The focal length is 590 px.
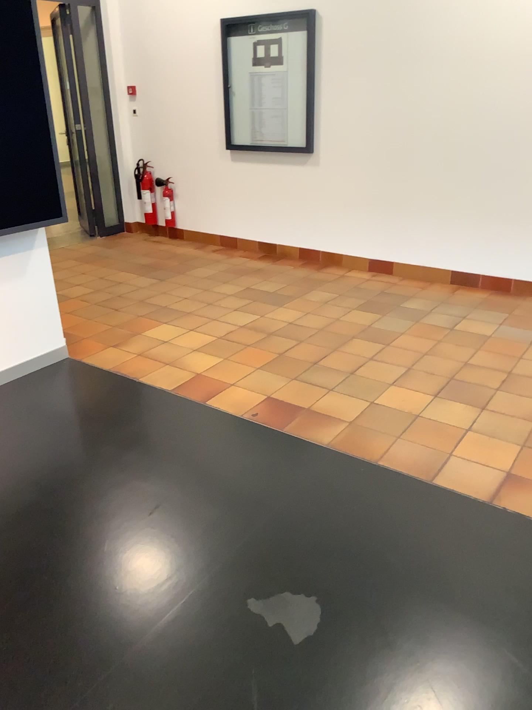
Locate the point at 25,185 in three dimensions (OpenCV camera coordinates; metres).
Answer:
(-1.21, -0.81, 2.96)

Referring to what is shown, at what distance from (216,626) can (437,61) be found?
426 cm

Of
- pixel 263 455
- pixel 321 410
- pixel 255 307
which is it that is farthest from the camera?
pixel 255 307

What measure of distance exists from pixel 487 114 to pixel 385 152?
855 mm

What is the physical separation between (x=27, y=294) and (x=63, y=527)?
161cm

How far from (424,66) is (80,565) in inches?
167

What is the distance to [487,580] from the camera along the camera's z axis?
6.41 ft

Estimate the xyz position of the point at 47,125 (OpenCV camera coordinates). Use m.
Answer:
(-1.10, -1.12, 2.96)

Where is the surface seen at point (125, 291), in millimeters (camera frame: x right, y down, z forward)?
(-1141, -456, 4785)

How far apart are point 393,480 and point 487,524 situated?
41cm

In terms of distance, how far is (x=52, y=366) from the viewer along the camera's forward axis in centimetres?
352

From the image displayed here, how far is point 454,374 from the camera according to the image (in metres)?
3.35

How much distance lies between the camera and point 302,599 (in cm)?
189

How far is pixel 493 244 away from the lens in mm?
4688

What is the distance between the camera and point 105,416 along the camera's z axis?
2.99 meters

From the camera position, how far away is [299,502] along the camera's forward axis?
2350 mm

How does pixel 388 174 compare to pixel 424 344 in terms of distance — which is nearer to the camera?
pixel 424 344

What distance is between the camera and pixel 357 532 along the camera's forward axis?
218 centimetres

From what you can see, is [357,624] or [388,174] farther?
[388,174]

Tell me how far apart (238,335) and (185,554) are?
6.68 ft

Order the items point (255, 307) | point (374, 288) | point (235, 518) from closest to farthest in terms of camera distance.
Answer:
point (235, 518)
point (255, 307)
point (374, 288)

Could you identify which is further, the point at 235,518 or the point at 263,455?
the point at 263,455

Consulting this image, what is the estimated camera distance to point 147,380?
337 cm
